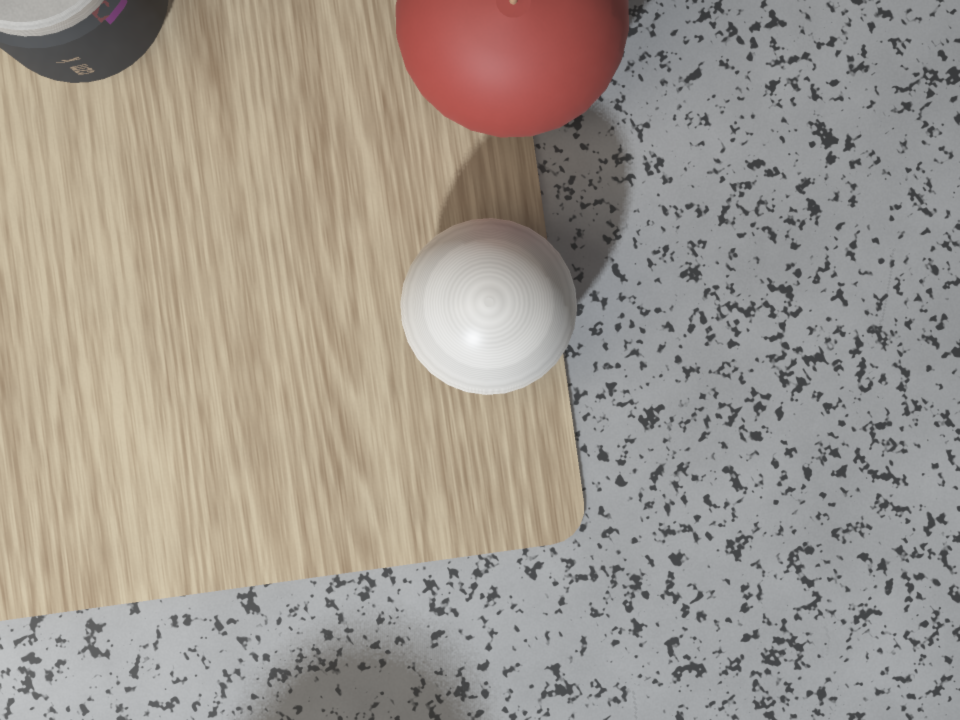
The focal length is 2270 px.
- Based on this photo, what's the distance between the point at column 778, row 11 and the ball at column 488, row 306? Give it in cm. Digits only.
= 15.3
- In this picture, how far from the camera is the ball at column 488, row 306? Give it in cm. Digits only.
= 70.1
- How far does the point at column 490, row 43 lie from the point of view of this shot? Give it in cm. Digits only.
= 69.3
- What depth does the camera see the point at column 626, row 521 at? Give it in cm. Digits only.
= 75.8
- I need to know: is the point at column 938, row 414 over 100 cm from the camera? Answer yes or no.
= No.
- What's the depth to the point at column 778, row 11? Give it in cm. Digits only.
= 76.2
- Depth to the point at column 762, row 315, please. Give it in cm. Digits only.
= 76.0
